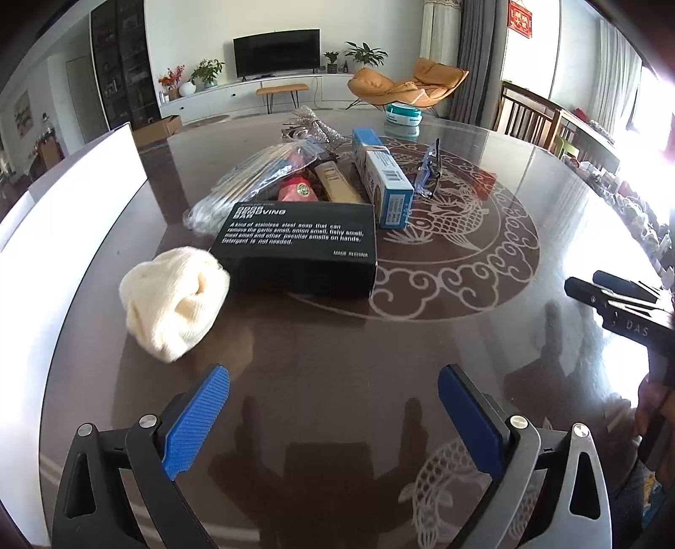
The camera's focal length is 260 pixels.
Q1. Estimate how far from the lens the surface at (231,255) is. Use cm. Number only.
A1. 14.4

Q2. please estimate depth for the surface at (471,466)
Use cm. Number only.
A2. 10.3

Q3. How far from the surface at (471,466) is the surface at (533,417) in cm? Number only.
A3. 5.5

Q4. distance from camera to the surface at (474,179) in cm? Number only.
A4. 28.6

